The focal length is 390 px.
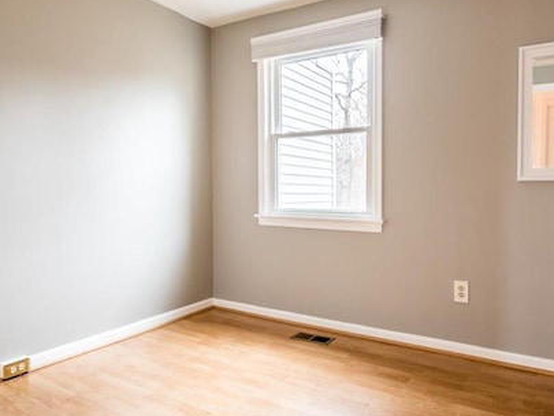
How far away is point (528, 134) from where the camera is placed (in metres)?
2.08

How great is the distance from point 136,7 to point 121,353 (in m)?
2.45

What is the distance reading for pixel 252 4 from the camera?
3.13m

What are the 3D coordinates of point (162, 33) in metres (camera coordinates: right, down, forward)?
(-0.87, -1.37, 3.25)

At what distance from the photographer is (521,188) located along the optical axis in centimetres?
213

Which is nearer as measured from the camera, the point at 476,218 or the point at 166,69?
the point at 476,218

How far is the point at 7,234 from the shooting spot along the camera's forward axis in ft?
8.27

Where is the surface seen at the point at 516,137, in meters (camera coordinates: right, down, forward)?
(1.42, -0.42, 2.13)

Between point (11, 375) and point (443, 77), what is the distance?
310 cm

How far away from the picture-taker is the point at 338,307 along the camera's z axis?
2.97 meters

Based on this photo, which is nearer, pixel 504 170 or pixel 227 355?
pixel 504 170

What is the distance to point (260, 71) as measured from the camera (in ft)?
10.9

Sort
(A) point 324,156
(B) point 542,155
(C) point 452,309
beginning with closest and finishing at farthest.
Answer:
(B) point 542,155, (C) point 452,309, (A) point 324,156

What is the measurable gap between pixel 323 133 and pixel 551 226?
1.70 metres

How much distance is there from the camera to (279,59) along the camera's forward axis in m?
3.24

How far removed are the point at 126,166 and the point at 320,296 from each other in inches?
68.3

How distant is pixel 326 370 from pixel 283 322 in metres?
0.93

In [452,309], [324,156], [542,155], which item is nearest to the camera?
[542,155]

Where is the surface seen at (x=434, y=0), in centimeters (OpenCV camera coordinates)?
(103, -136, 242)

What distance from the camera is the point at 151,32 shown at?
3.18 meters

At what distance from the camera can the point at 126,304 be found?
10.2ft

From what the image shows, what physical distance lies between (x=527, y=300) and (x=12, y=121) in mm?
3162

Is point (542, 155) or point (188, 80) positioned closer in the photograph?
point (542, 155)
